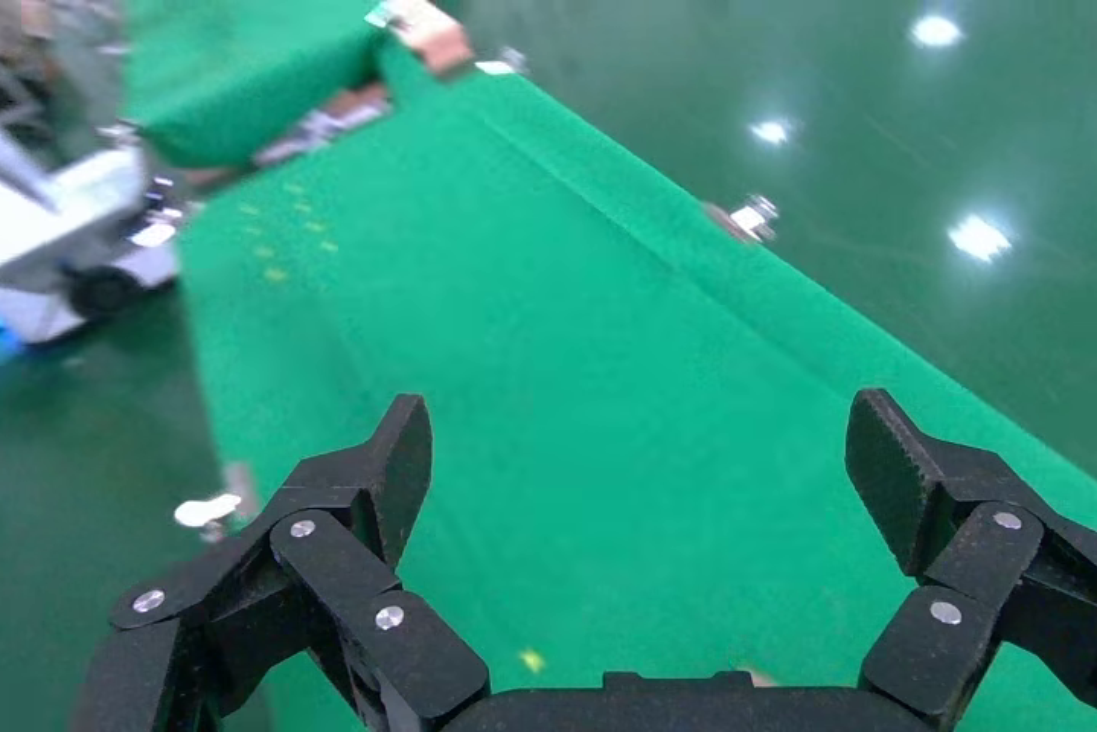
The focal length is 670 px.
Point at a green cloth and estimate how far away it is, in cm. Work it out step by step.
Location: (236, 61)
Edge pixels: (125, 83), (361, 83)
Size in the image = 361 - 125 = 236 px
Physical size ~ 45.1 cm
Distance = focal length * physical size / size in the image = 670 * 45.1 / 236 = 128.0 cm
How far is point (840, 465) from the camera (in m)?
0.485
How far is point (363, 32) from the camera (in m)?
1.207
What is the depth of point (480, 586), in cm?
50.0
